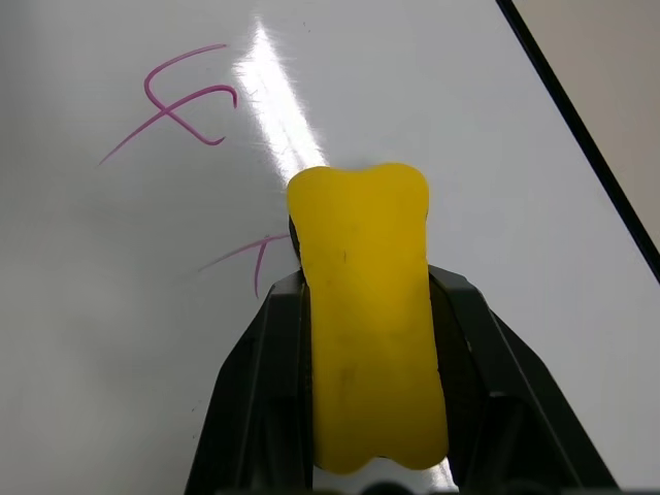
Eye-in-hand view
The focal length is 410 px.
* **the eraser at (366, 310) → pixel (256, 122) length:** 76 mm
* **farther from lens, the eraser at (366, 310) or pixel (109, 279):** Pixel (109, 279)
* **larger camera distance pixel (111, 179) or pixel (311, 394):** Pixel (111, 179)
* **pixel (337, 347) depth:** 77 mm
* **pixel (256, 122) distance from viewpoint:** 127 mm
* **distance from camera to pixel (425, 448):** 73 mm
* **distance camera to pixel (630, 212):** 134 mm
